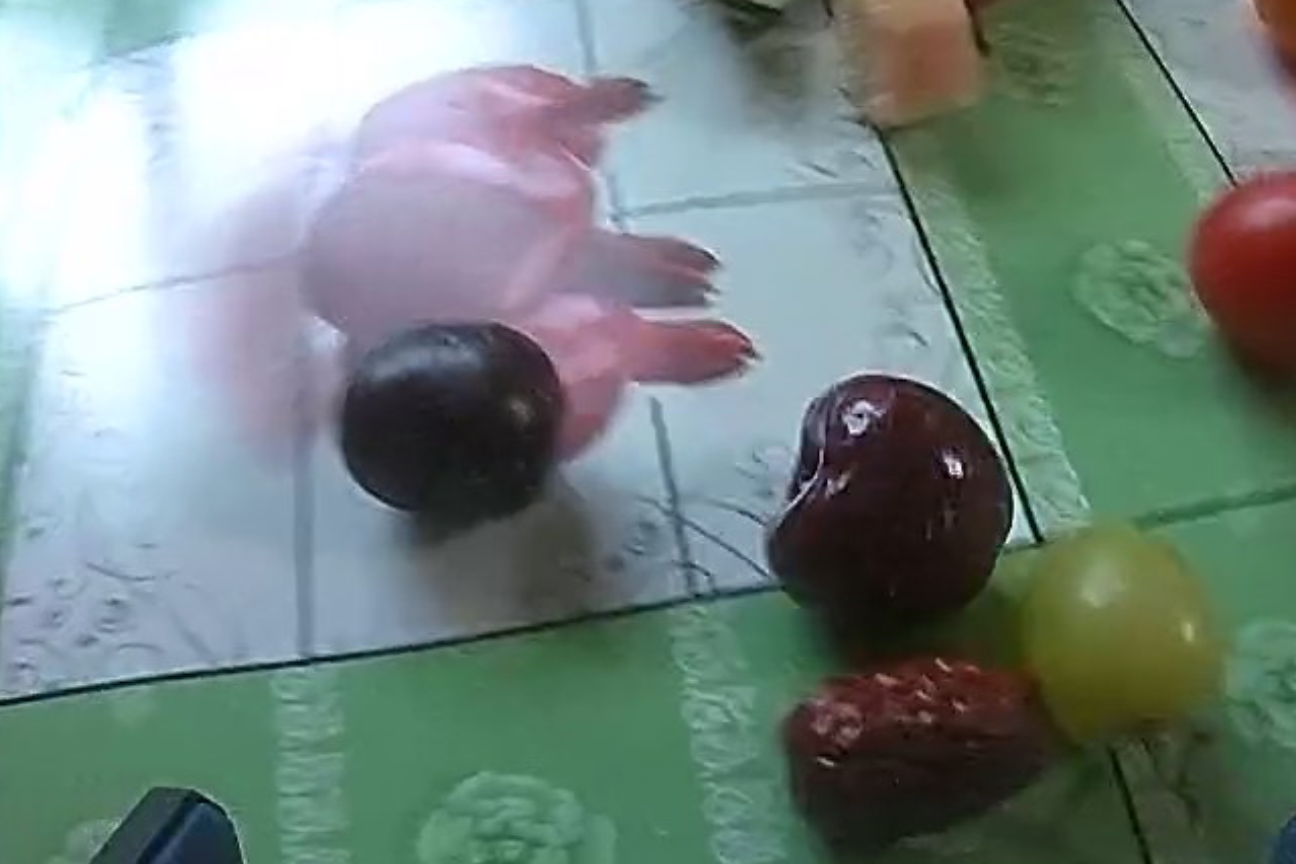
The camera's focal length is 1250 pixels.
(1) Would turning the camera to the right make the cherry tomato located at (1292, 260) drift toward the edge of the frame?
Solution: No.
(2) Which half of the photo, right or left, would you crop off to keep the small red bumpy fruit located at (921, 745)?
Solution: Left.
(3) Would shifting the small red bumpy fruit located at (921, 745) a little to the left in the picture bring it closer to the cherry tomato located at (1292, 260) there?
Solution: No.
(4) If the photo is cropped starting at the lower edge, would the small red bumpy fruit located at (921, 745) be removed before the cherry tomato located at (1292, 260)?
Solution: Yes.
